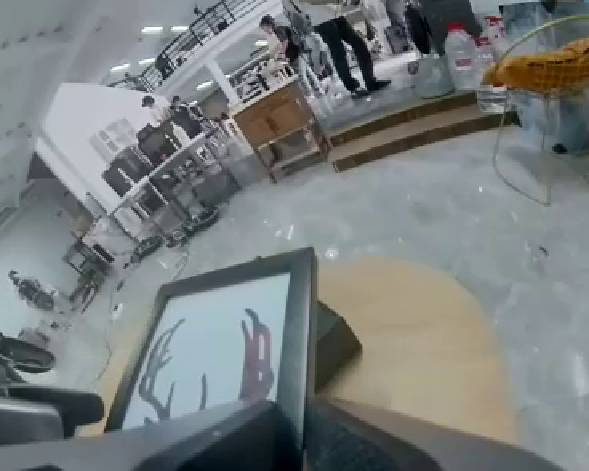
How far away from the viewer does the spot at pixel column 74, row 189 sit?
3.29 metres

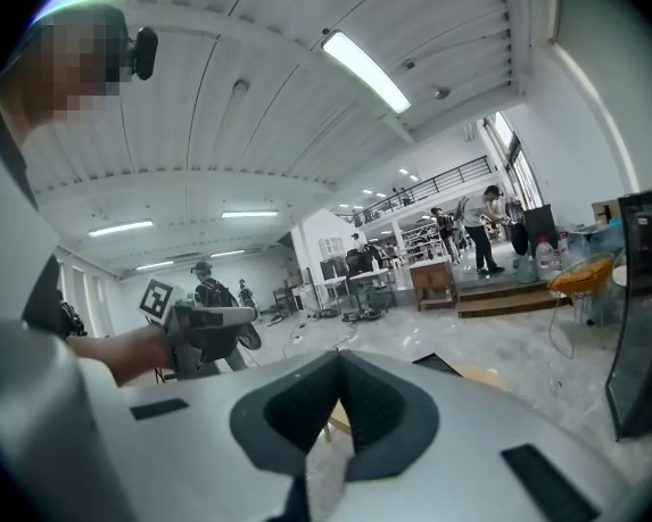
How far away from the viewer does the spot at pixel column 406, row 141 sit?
2.22 metres

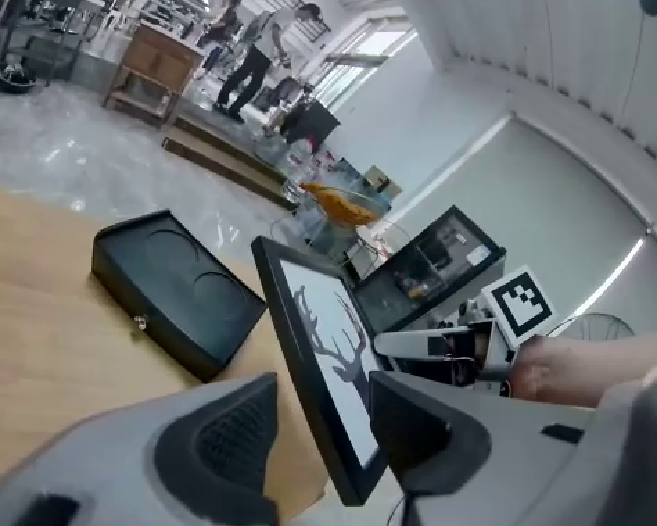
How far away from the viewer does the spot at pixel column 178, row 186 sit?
1.15 metres

